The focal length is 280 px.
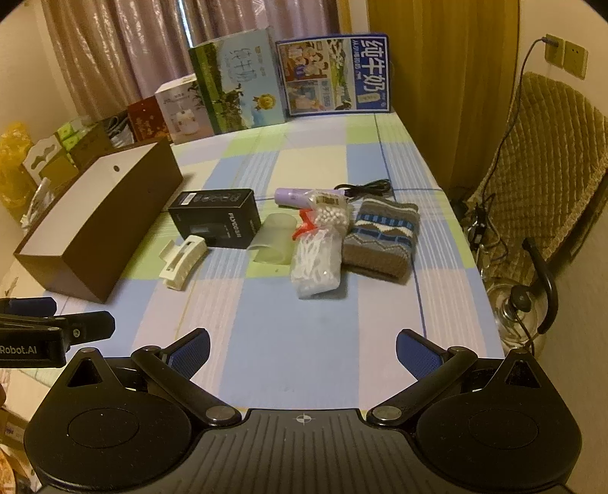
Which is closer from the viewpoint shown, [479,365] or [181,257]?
[479,365]

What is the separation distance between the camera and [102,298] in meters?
0.368

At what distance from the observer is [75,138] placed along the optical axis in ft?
3.482

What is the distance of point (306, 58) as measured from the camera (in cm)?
57.5

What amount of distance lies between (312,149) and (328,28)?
1.125 metres

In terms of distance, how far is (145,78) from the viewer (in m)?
1.257

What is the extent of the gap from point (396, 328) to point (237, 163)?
0.478 meters

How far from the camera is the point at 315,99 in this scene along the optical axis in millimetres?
664

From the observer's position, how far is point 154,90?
52.62 inches

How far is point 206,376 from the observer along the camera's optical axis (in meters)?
0.285

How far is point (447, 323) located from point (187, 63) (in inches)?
68.24

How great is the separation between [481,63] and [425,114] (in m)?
0.276

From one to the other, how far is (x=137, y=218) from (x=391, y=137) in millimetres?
551

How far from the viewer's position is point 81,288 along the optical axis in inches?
13.69

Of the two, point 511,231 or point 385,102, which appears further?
point 511,231

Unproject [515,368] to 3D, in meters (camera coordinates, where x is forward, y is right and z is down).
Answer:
(0.068, 0.068, 0.034)

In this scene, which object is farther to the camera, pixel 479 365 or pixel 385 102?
pixel 385 102

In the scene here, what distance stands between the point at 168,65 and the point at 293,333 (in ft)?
5.692

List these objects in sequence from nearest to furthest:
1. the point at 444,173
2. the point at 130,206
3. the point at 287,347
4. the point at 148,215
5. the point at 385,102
the point at 287,347, the point at 130,206, the point at 148,215, the point at 385,102, the point at 444,173

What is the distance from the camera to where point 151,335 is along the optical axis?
1.080 feet

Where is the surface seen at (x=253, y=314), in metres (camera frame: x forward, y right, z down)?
(0.334, -0.062, 0.063)

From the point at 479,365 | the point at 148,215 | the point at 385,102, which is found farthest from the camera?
the point at 385,102

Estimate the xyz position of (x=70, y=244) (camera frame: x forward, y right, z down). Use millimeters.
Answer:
(299, -331, -25)
